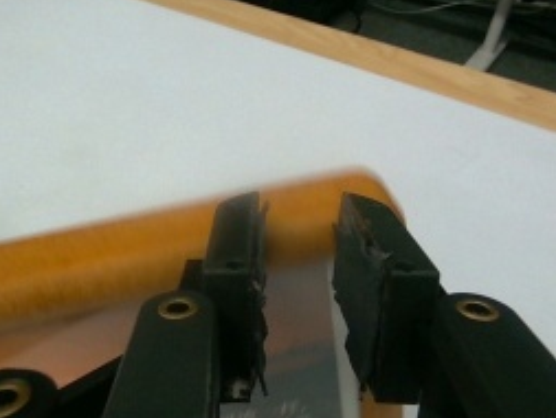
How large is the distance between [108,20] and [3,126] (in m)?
0.185

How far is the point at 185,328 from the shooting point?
0.214 ft

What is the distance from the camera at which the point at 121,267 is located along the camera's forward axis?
105mm

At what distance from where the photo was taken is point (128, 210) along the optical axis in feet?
0.973

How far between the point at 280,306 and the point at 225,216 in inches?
1.47

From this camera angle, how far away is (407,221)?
296 mm

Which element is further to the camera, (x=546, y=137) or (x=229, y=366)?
(x=546, y=137)

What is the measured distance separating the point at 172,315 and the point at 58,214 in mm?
256

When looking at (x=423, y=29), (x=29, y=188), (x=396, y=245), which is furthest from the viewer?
(x=423, y=29)

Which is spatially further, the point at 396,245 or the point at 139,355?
the point at 396,245

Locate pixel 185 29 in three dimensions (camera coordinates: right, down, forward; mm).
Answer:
(-92, -177, 468)

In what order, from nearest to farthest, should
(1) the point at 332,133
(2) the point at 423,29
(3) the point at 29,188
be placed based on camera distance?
1. (3) the point at 29,188
2. (1) the point at 332,133
3. (2) the point at 423,29

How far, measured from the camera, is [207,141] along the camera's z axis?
345mm

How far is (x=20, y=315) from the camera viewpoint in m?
0.101

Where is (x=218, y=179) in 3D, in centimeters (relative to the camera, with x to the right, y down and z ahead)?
(-4.0, -2.0, 31.7)

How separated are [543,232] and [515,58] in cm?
162.1

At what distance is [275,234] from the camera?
0.113 meters

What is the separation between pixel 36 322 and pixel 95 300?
1.5cm

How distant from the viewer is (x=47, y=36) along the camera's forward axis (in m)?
0.455

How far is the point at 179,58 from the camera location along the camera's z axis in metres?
0.428

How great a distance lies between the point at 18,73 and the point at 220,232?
0.403 metres

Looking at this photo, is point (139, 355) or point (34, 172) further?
point (34, 172)

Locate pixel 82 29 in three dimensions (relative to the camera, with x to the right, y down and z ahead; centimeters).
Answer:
(-19.4, -17.8, 46.4)
